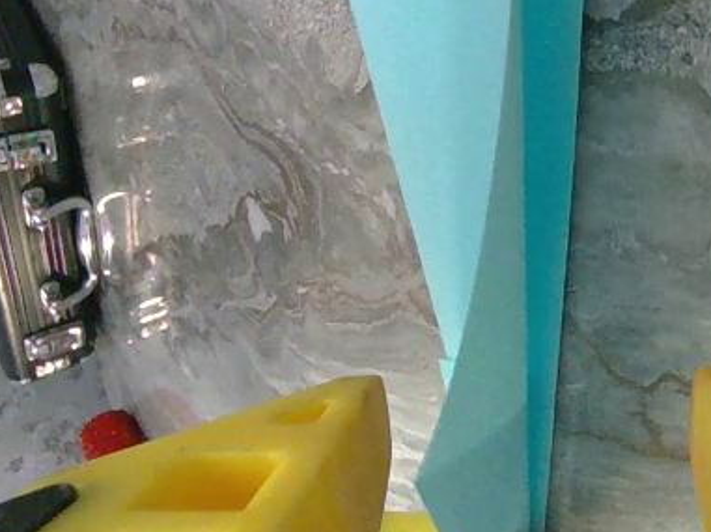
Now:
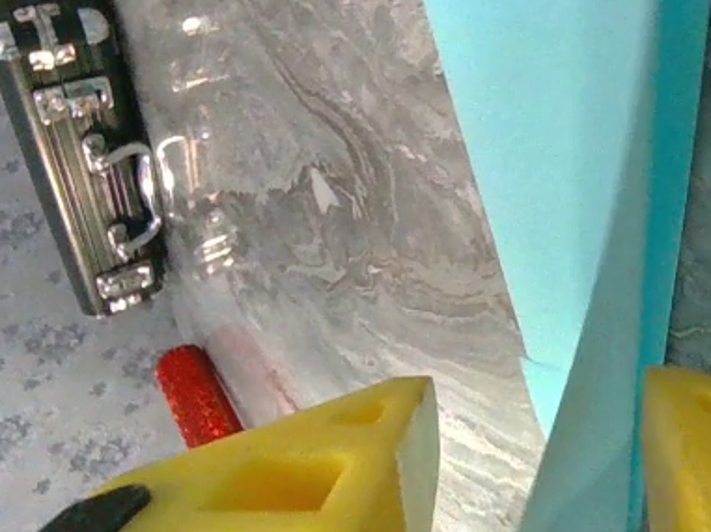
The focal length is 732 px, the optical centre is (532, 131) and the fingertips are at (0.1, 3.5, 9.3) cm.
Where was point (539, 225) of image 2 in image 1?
[441, 217]
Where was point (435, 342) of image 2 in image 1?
[356, 351]
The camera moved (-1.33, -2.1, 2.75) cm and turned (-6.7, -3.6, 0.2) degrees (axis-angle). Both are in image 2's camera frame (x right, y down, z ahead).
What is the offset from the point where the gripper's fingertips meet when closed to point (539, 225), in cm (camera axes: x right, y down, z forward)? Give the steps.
Match in image 1: (441, 217)
Lens distortion: small
Corrected for the turn = (441, 217) rotated by (6.7, 3.6, -0.2) degrees = (488, 131)
Shift in y = 131 - 225 = -94 px
Pixels from centre = 131 - 131 = 0 px
Depth = (focal length × move down - pixels from centre × move ahead) / shift = (732 × (-2.1) - 0 × 2.75) / (-94) = (-1537.2 - 0) / (-94) = -1537.2 / (-94) = 16.4 cm
Right of the camera = (x - centre x) × depth / focal length = (539 - 532) × 16.4 / 732 = 0.2 cm
Down from the camera = (y - centre y) × depth / focal length = (225 - 131) × 16.4 / 732 = 2.1 cm
From the fingertips = (right, down, depth) - fingertips = (0.2, 2.1, 16.4) - (0.1, 3.5, 9.3) = (0.1, -1.4, 7.1) cm
Would the fingertips close on that exact spot? no
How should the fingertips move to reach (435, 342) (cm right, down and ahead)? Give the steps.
Match in image 1: (356, 351)
Lens distortion: small
Corrected for the turn = (356, 351) rotated by (6.7, 3.6, -0.2) degrees = (409, 259)
Shift in y = 259 - 342 = -83 px
Pixels from centre = 259 - 131 = 128 px
Depth = (focal length × move down - pixels from centre × move ahead) / shift = (732 × (-2.1) - 128 × 2.75) / (-83) = (-1537.2 - 352) / (-83) = -1889.2 / (-83) = 22.8 cm
Right of the camera = (x - centre x) × depth / focal length = (435 - 532) × 22.8 / 732 = -3.0 cm
Down from the camera = (y - centre y) × depth / focal length = (342 - 131) × 22.8 / 732 = 6.6 cm
From the fingertips = (right, down, depth) - fingertips = (-3.0, 6.6, 22.8) - (0.1, 3.5, 9.3) = (-3.1, 3.1, 13.5) cm
Would the fingertips close on that exact spot? no
